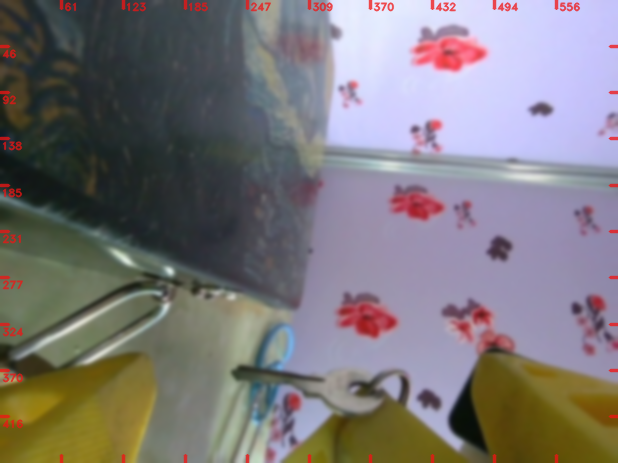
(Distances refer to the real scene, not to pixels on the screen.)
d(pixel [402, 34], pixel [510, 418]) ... 64.4 centimetres
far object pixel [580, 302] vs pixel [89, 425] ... pixel [580, 302]
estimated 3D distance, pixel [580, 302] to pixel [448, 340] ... 26.3 centimetres
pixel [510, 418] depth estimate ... 7.9 centimetres
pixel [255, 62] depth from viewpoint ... 11.5 centimetres
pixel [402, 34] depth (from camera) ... 60.4 centimetres
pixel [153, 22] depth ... 6.4 centimetres
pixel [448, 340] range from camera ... 71.5 centimetres
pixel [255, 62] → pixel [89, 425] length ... 10.1 centimetres
